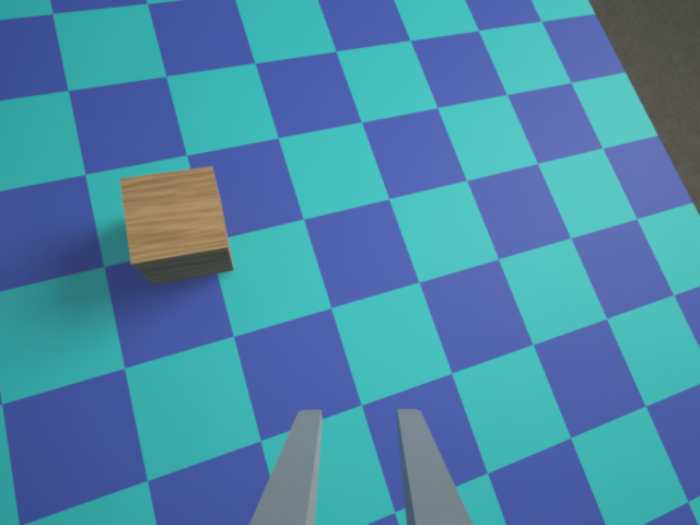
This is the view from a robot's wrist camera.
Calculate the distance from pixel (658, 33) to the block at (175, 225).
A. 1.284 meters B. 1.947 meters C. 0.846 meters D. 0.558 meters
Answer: B.
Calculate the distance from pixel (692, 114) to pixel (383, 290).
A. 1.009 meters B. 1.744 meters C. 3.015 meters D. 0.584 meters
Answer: B.
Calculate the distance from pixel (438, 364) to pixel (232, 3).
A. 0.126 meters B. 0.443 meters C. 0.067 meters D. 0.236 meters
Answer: D.
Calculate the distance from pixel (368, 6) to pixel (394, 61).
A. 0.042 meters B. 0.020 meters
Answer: A.
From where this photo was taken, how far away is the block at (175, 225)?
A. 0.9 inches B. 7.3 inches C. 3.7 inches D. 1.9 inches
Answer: B.
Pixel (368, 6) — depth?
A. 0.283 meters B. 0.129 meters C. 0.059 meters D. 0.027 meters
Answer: A.
